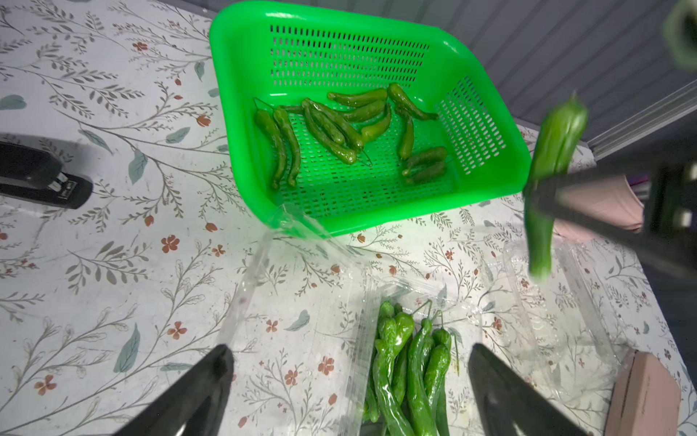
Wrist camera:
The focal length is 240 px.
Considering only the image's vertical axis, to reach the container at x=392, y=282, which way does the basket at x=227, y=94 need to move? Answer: Down.
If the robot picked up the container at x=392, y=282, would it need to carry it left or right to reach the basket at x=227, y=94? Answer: Left.
